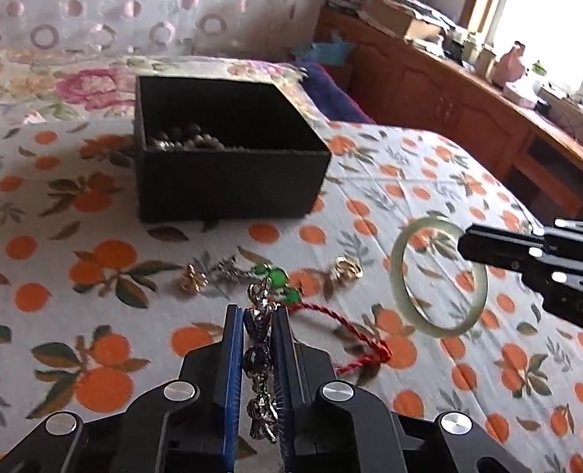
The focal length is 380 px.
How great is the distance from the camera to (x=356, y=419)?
0.07 metres

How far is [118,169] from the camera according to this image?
0.28m

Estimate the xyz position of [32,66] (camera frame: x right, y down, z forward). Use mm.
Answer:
(-844, -561, 954)

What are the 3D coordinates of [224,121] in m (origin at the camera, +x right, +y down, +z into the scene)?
(-0.060, -0.104, 0.333)

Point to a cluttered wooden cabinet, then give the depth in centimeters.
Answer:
(445, 91), 146.0 centimeters

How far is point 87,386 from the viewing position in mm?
151

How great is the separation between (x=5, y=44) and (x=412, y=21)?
207.2 centimetres

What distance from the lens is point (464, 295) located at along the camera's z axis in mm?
275

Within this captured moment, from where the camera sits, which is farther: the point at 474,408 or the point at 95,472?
the point at 474,408

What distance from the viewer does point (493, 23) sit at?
65.79 inches

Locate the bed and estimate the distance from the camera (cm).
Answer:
[102,349], 16.9 cm

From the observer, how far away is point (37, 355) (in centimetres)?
15.2

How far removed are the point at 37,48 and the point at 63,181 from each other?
195.1 cm

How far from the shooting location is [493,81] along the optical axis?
1474 millimetres

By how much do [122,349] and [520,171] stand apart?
1436mm

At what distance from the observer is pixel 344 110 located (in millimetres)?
1255

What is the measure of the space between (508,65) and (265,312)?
1750 mm

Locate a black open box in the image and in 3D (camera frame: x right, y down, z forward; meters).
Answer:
(228, 153), at (-0.038, -0.050, 0.226)

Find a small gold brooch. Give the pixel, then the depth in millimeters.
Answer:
[193,281], 212 millimeters

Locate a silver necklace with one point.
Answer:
(262, 359)

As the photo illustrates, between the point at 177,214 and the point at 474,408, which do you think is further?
the point at 177,214

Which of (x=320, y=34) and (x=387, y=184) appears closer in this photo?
(x=387, y=184)
